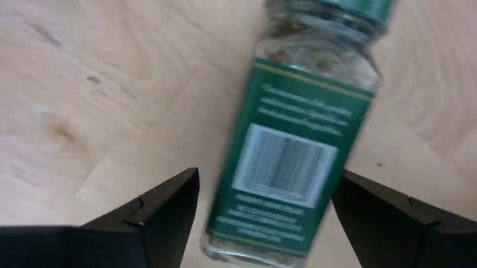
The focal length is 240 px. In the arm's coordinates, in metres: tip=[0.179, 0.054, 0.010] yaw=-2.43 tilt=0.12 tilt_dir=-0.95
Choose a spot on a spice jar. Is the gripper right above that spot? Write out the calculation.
Spice jar: at (299, 149)
Where the gripper would land: (263, 175)
Error right in the image ≈ 0.009 m
Error up in the image ≈ 0.021 m
Image right, in the arm's axes = (cos(yaw), sin(yaw)) = (cos(-2.43), sin(-2.43)) = (-0.757, -0.653)
Image up, in the arm's axes = (-sin(yaw), cos(yaw)) = (0.653, -0.757)
Move = error right × image right + error up × image up = 0.009 × (-0.757, -0.653) + 0.021 × (0.653, -0.757) = (0.007, -0.022) m
New position = tip + move = (0.179, 0.054) + (0.007, -0.022) = (0.186, 0.032) m
Distance to move = √(0.007² + (-0.022)²) = 0.023 m
Lined up (within 0.02 m)? 0.023 ≥ 0.02, so no
